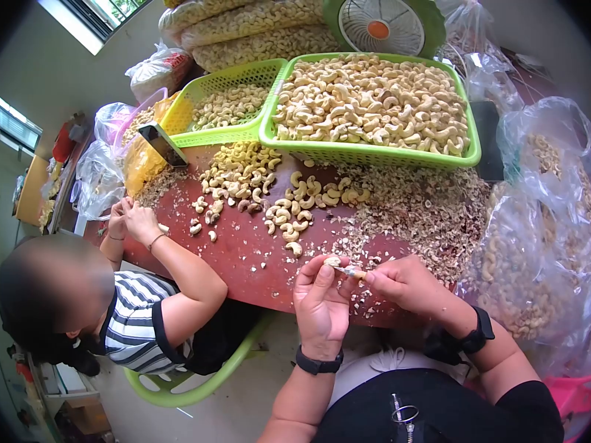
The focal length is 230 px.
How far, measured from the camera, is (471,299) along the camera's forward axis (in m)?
0.247

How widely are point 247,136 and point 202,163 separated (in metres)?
0.146

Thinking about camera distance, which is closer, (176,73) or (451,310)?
(451,310)

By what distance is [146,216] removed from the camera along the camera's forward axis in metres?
0.346

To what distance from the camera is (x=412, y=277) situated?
225 mm

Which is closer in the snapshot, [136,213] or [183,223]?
[136,213]

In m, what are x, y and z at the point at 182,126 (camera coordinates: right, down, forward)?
(-0.320, -0.274, 0.549)

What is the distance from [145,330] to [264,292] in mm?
211

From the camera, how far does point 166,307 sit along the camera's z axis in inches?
11.77

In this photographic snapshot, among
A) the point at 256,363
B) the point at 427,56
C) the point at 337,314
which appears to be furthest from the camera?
the point at 256,363

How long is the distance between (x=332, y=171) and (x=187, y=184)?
33.5 centimetres

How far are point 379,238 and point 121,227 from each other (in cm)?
52.9

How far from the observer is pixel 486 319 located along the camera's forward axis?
7.74 inches

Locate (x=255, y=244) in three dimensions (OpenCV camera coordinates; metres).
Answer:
(-0.071, 0.040, 0.392)

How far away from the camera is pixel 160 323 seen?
0.281 metres

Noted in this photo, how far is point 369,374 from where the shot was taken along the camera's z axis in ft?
1.009

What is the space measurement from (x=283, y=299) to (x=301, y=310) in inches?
3.68

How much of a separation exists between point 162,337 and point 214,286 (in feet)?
0.407

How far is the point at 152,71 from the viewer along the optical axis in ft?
1.930

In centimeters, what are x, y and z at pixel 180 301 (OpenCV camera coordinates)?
(-18.4, 12.5, 31.3)

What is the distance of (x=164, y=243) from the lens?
0.329 metres

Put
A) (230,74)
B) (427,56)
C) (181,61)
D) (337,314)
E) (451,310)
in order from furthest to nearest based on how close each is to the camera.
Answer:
(181,61)
(230,74)
(427,56)
(337,314)
(451,310)

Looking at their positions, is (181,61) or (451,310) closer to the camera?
(451,310)
